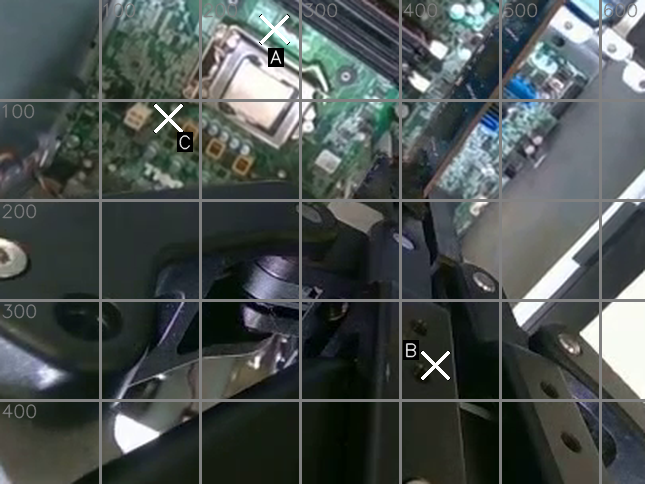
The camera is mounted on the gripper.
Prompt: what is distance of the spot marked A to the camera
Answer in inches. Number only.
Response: 14.0

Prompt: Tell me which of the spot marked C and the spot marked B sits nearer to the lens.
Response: spot marked B

